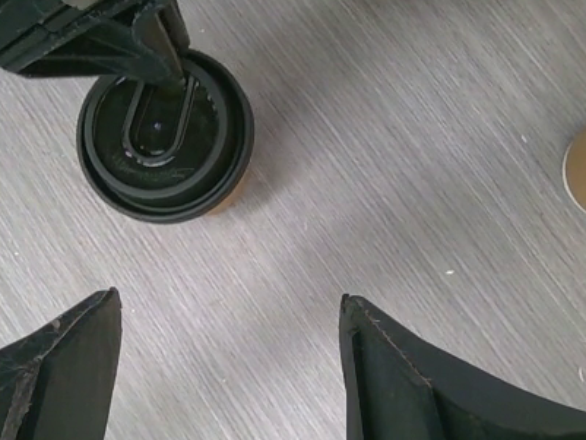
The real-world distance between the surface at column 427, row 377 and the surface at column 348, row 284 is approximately 275 millimeters.
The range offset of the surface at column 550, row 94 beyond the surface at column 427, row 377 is 268 millimeters.
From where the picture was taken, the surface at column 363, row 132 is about 365 millimeters away.
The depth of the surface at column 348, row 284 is 363 millimeters.
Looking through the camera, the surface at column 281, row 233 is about 367 millimeters away.
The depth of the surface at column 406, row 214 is 362 millimeters.
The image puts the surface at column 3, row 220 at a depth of 382 millimeters.
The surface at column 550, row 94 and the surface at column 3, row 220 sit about 363 millimeters from each other.
